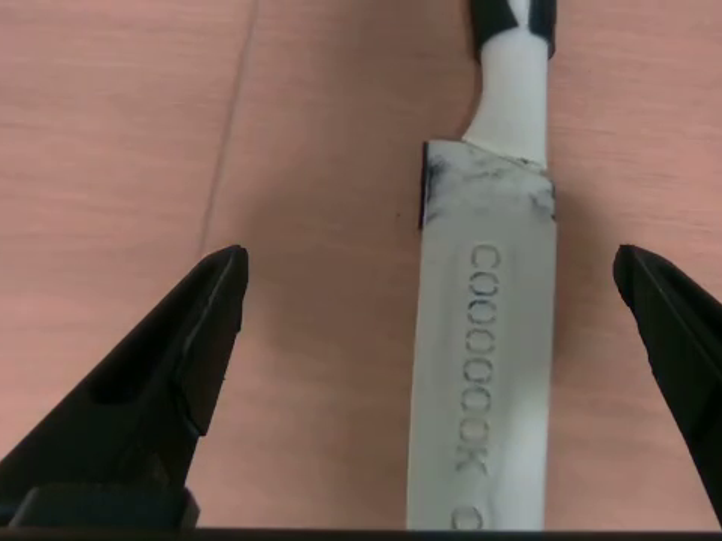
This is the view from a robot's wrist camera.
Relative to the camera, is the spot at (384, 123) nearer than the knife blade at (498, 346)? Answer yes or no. No.
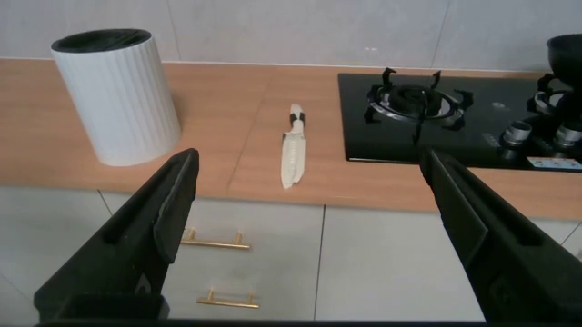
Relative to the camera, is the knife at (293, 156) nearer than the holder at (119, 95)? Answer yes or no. No.
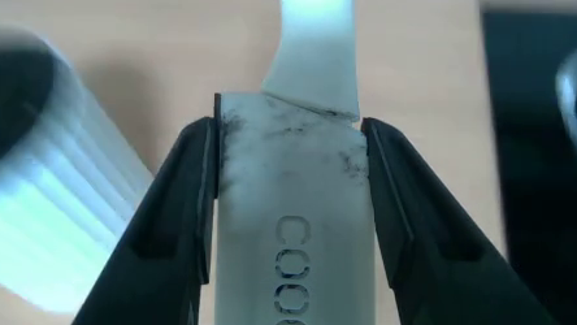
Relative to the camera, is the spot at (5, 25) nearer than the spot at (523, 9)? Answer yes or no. No.
